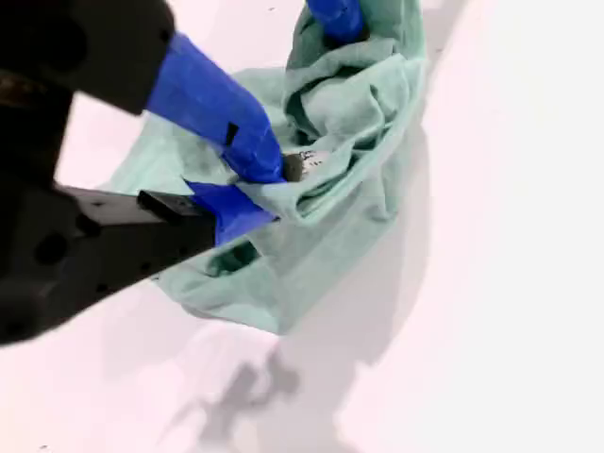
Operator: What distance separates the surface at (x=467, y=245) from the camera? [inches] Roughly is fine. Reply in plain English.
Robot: The surface at (x=467, y=245) has a depth from the camera of 6 in.
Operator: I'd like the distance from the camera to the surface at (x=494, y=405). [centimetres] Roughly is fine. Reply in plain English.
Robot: The surface at (x=494, y=405) is at a depth of 15 cm.
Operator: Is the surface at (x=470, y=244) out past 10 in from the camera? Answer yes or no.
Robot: no
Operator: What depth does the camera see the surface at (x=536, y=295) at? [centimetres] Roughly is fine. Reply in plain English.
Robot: Relative to the camera, the surface at (x=536, y=295) sits at a depth of 14 cm.
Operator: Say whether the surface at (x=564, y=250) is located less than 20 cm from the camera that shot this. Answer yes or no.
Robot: yes
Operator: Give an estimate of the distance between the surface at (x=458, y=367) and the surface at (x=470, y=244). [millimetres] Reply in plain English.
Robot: The distance separating the surface at (x=458, y=367) and the surface at (x=470, y=244) is roughly 51 mm.
